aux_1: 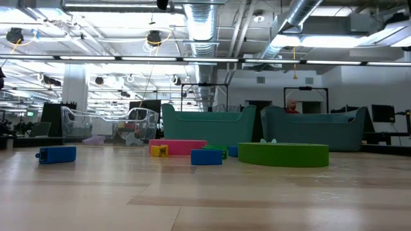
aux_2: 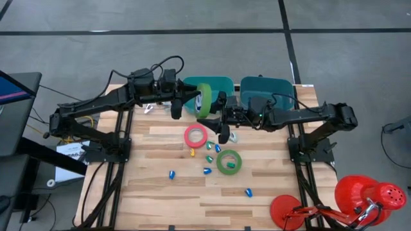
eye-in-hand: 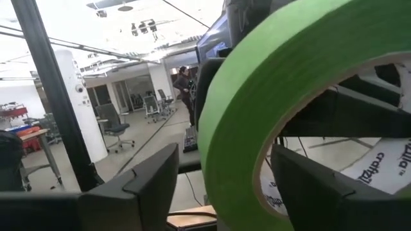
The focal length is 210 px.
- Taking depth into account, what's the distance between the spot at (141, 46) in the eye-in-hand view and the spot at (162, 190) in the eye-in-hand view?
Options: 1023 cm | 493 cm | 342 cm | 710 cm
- 493 cm
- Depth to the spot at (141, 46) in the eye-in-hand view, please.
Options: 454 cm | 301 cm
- 454 cm
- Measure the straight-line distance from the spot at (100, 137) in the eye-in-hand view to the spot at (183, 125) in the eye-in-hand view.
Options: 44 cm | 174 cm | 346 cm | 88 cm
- 174 cm
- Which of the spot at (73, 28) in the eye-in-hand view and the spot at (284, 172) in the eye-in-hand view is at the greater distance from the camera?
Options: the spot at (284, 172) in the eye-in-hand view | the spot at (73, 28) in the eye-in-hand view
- the spot at (73, 28) in the eye-in-hand view
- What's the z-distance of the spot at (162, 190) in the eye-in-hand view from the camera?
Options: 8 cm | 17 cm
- 8 cm
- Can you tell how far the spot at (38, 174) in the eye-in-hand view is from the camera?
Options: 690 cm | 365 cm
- 365 cm
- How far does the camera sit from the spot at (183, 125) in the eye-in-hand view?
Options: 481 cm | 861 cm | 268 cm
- 481 cm
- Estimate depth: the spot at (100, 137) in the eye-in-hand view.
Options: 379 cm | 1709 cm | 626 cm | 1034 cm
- 379 cm
